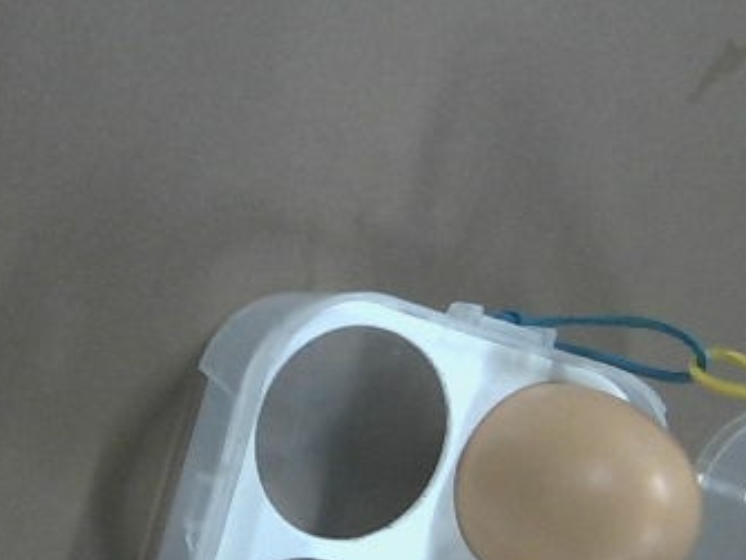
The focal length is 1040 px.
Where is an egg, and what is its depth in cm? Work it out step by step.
Position in the image: (575, 491)
Endpoints: (456, 490), (697, 490)
Apparent size = 697 - 456 = 241 px
Physical size ≈ 4.7 cm
Distance = focal length * physical size / apparent size = 1040 * 4.7 / 241 = 20.3 cm
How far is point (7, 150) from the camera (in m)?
0.20
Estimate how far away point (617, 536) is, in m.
0.20
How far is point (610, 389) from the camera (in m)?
0.22
